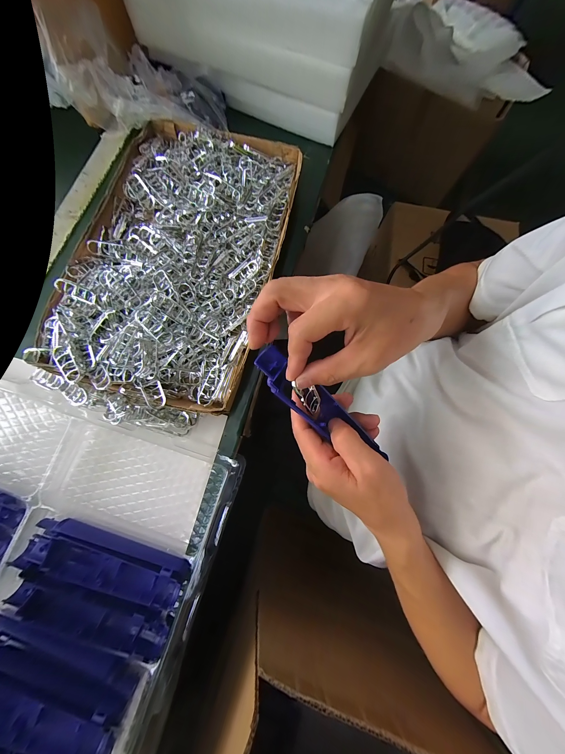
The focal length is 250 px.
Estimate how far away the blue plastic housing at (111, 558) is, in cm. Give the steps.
Endpoints: (30, 539), (180, 587)
True span ≈ 17.6 cm
Span in the image = √((180 - 30)² + (587 - 539)²) = 157 px
Distance from the camera = focal length · true span / span in the image = 250 · 17.6 / 157 = 28.0 cm
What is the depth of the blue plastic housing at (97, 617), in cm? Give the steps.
Endpoints: (12, 594), (164, 645)
True span ≈ 17.2 cm
Span in the image = √((164 - 12)² + (645 - 594)²) = 160 px
Distance from the camera = focal length · true span / span in the image = 250 · 17.2 / 160 = 26.9 cm
